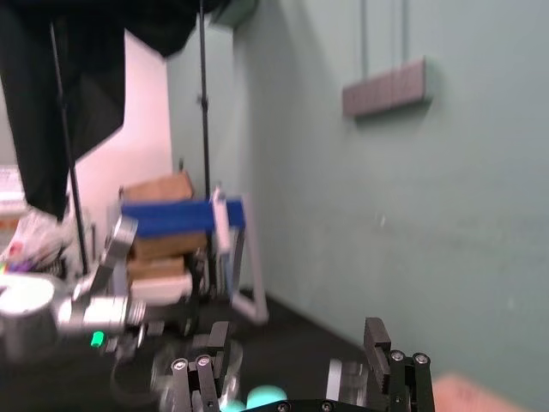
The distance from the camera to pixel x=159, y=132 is 2.60 m.
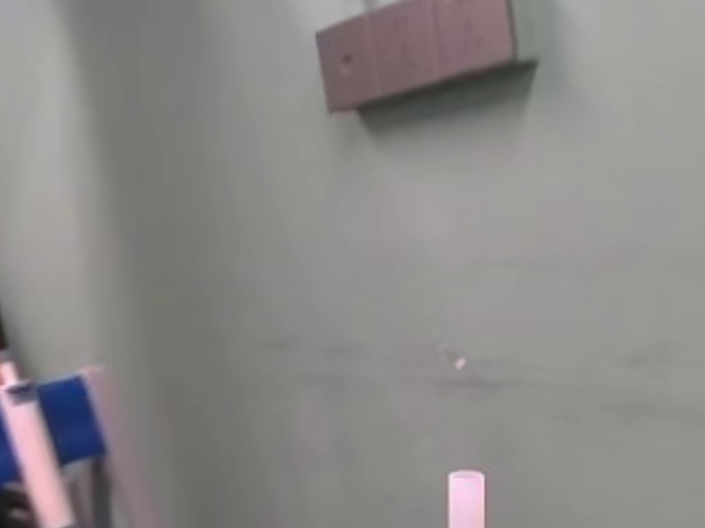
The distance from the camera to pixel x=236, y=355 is 1.26 m.
